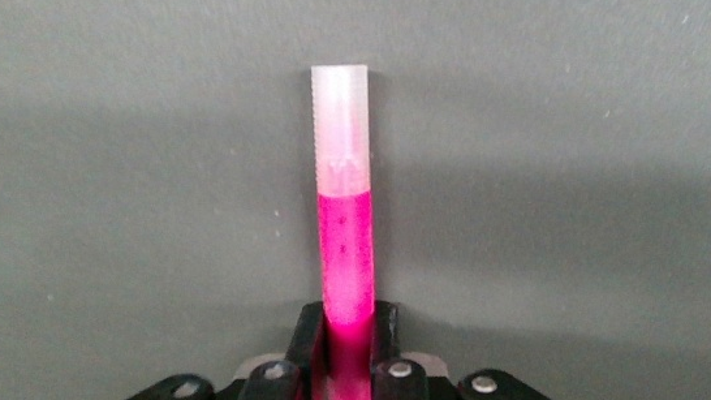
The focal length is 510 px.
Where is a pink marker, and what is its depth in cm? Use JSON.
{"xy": [340, 87], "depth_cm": 13.1}
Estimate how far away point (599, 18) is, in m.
0.140
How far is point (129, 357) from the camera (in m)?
0.165
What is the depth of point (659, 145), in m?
0.146
